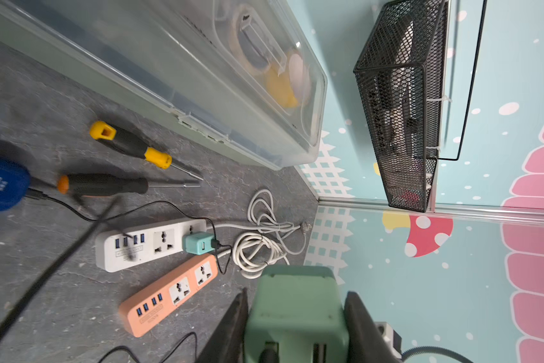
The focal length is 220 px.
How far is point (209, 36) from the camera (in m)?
0.206
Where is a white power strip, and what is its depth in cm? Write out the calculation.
Position in the image: (152, 242)
Opposite edges: (147, 224), (154, 259)
Size in the image = √((154 − 147)² + (259 − 224)²) = 36 px
Actual size ≈ 5.3 cm
Distance from the camera = focal length × actual size ÷ size in the image = 220 × 5.3 ÷ 36 = 32.4 cm
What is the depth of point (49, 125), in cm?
26.2
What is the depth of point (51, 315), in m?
0.268
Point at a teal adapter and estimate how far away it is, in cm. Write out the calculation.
Position in the image: (197, 242)
Opposite edges: (182, 243), (211, 243)
Size in the image = 211 − 182 = 29 px
Actual size ≈ 4.9 cm
Distance from the camera = focal length × actual size ÷ size in the image = 220 × 4.9 ÷ 29 = 37.2 cm
